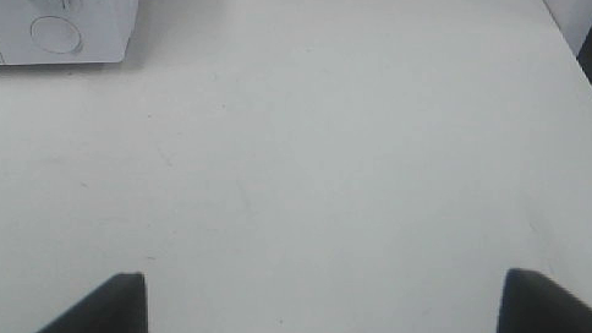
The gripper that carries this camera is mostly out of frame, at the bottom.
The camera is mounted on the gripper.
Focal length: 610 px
the round button seen at [53, 33] side-to-side offset relative to the gripper (centimetres; use signs: + is right):
-20
the round button seen at [53, 33] depth estimate (centimetres):
47
